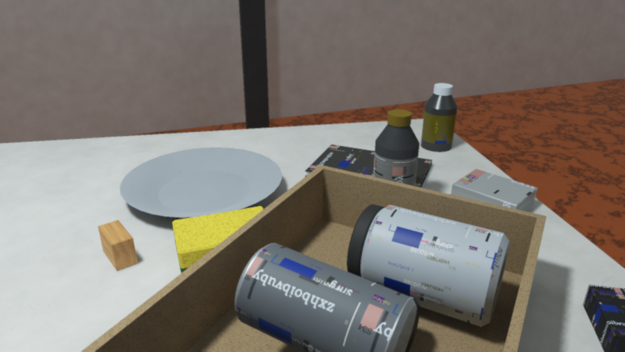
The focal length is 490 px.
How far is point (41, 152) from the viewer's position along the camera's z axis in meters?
0.832

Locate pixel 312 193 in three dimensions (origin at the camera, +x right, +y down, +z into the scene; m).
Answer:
(0.000, 0.021, 0.587)

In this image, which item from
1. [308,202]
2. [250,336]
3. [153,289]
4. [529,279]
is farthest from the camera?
[308,202]

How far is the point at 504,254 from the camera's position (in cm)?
42.2

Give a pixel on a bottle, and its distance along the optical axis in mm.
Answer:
(439, 119), 816 mm

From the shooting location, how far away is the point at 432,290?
432mm

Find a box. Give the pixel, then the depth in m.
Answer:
(495, 190), 0.652 m

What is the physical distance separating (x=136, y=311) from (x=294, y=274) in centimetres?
12.5

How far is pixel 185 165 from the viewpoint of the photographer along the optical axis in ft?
2.496

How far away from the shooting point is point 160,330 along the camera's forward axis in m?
0.387

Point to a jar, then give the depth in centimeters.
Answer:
(430,260), 43.1 centimeters

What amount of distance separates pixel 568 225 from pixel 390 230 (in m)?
0.307

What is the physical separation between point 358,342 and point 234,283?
185 mm

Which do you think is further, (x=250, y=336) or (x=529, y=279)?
(x=250, y=336)

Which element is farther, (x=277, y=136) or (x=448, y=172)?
(x=277, y=136)

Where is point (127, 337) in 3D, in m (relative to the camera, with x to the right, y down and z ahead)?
(-0.135, 0.118, 0.356)

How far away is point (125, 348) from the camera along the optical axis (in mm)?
357

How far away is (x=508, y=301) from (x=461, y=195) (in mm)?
204

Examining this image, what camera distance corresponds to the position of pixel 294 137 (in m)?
0.898

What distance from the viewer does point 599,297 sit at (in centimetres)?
45.7
